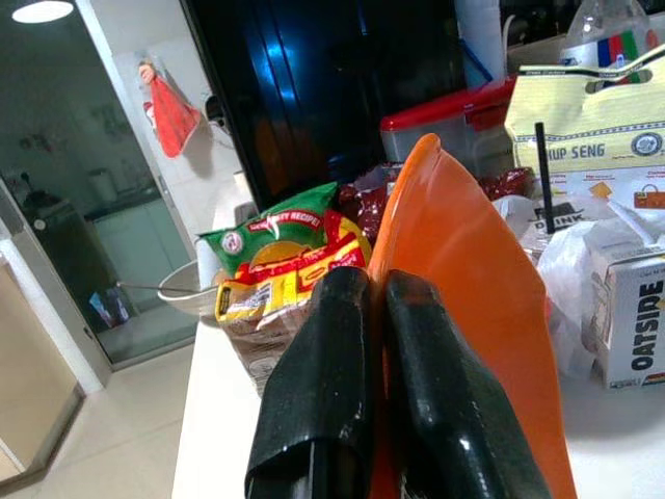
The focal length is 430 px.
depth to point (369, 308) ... 8.5 cm
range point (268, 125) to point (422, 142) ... 39.2 cm
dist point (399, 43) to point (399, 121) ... 9.6 cm
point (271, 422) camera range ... 6.1 cm
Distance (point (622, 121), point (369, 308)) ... 33.8 cm
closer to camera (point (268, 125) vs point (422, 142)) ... Point (422, 142)
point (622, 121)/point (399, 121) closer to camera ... Point (622, 121)
